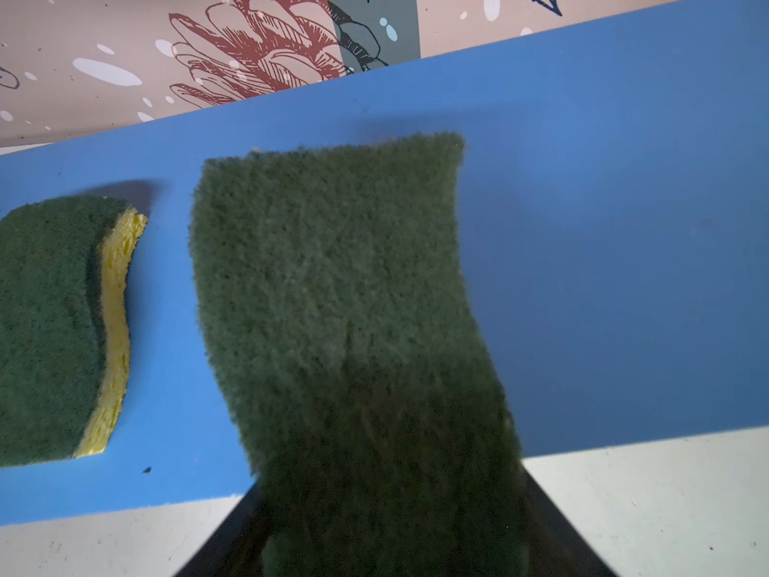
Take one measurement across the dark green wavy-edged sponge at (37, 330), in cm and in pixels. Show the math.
Real size ≈ 11.1 cm
Edge pixels: (22, 464), (53, 198)
Apparent size = √((53 - 22)² + (464 - 198)²) = 268 px
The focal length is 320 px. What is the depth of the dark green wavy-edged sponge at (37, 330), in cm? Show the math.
Depth = focal length · real size / apparent size = 320 · 11.1 / 268 = 13.3 cm
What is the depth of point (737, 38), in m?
0.166
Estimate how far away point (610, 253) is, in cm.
14.1
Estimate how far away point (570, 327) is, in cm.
13.4
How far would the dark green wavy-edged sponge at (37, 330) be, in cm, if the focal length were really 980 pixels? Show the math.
Depth = focal length · real size / apparent size = 980 · 11.1 / 268 = 40.6 cm
